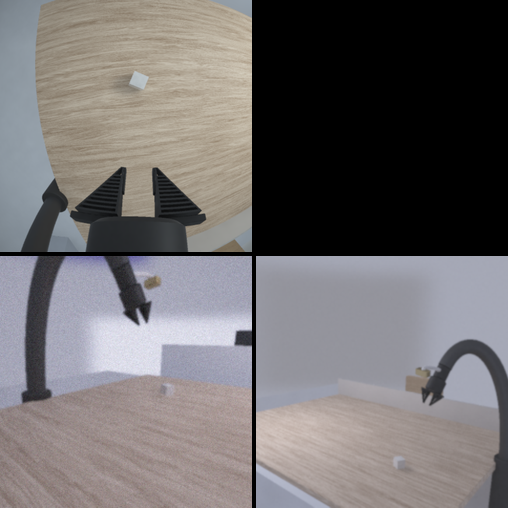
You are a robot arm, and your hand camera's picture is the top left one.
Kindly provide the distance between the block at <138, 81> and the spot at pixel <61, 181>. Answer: About 36.2 centimeters
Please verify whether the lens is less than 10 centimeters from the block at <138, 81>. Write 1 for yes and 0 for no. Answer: 0
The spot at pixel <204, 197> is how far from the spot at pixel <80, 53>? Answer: About 62.2 centimeters
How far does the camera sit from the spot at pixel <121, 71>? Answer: About 33.8 centimeters
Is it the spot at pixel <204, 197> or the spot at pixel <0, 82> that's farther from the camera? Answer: The spot at pixel <0, 82>
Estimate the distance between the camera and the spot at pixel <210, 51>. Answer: About 33.8 centimeters
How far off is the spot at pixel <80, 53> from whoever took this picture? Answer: About 32.3 centimeters
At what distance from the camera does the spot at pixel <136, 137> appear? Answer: About 36.9 centimeters
